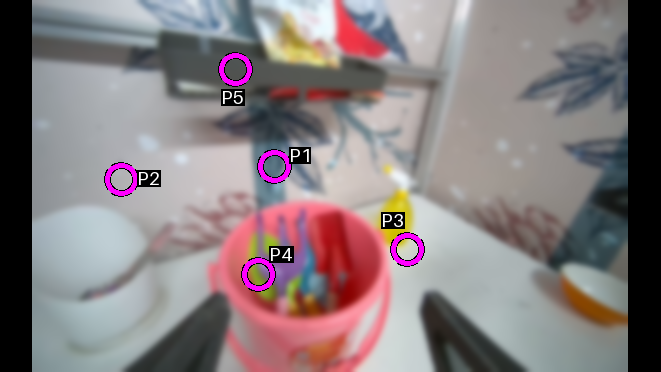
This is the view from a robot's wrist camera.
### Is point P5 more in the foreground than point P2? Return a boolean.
True

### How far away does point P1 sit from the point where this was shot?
Roughly 0.58 metres

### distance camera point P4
Roughly 0.31 metres

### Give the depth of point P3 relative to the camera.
Roughly 0.55 metres

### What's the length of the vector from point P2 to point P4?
Roughly 0.36 metres

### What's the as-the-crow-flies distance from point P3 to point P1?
Roughly 0.41 metres

